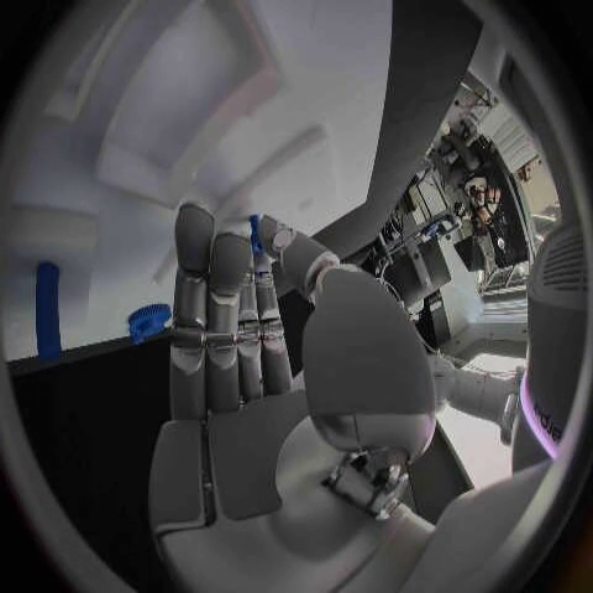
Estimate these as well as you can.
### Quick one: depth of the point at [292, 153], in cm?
9 centimetres

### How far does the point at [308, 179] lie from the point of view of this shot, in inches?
5 inches

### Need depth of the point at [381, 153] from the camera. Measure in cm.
13 centimetres

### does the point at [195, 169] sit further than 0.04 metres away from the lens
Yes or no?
yes

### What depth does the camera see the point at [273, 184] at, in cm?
11 centimetres

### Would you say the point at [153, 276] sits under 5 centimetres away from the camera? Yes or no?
no

